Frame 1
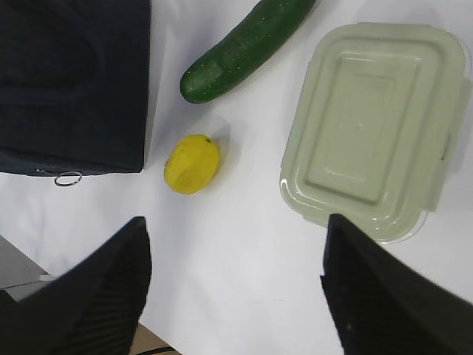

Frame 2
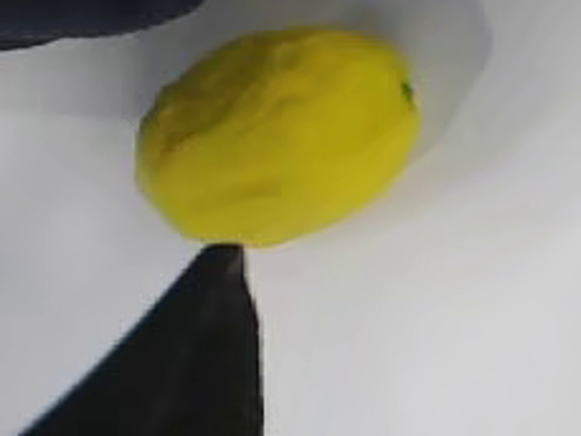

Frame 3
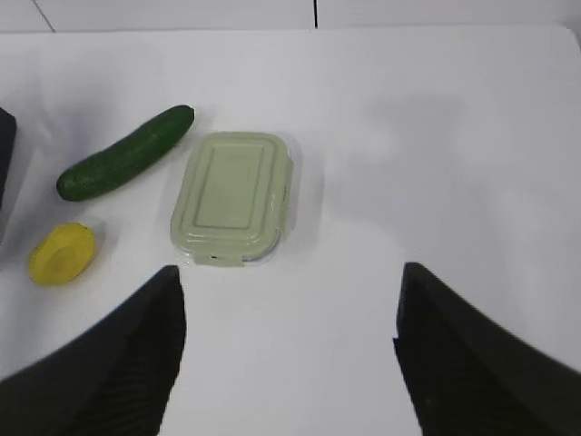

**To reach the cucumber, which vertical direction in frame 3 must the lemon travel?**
up

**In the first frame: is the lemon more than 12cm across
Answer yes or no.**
no

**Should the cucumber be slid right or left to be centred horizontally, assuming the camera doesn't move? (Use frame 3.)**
right

